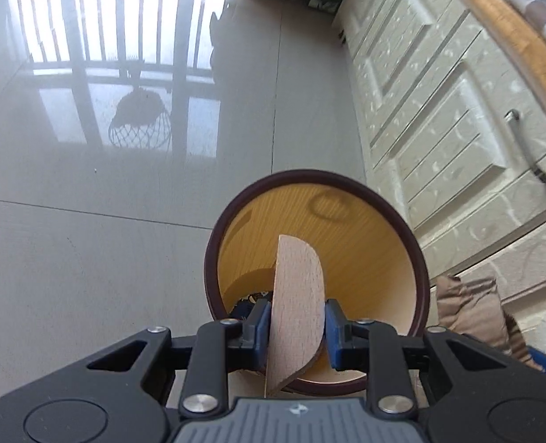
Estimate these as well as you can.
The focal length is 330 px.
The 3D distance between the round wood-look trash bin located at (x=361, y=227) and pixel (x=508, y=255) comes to 19 cm.
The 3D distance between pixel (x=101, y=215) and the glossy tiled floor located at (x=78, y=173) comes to 12 cm.
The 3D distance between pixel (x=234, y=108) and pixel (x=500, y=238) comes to 64 cm.
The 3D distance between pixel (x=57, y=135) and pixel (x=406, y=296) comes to 76 cm.
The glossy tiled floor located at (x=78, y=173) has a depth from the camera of 59 cm.
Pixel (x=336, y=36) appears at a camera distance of 105 cm.
